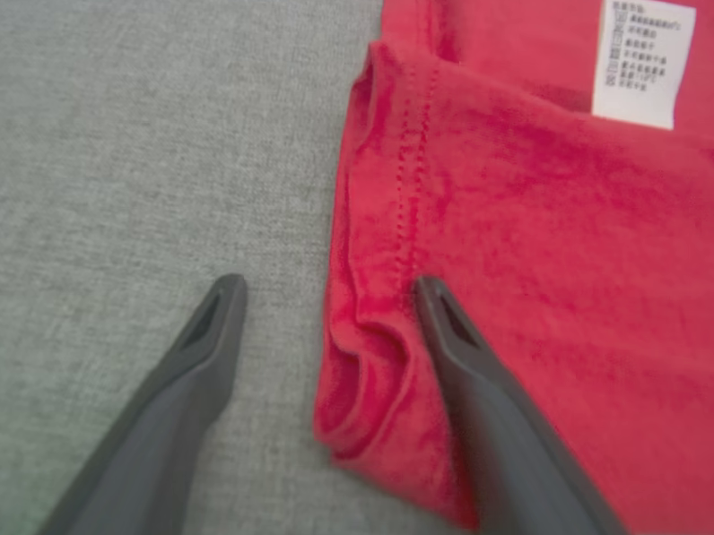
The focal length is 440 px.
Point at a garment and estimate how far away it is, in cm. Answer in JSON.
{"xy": [677, 266], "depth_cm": 10.6}
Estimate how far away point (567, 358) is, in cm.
9.1
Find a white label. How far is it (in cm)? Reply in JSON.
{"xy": [645, 27], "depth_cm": 11.2}
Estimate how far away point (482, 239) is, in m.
0.105
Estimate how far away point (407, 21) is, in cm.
16.5
